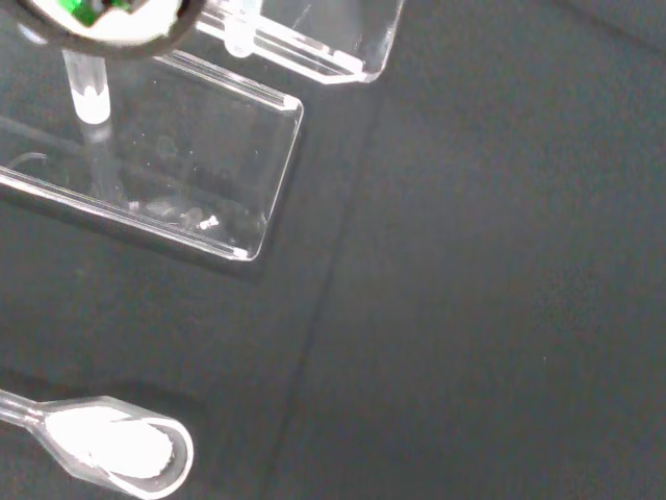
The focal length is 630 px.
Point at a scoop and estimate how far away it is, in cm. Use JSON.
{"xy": [121, 447], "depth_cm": 27.7}
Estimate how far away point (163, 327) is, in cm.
30.7
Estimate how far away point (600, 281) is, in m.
0.386
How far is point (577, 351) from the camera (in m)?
0.370
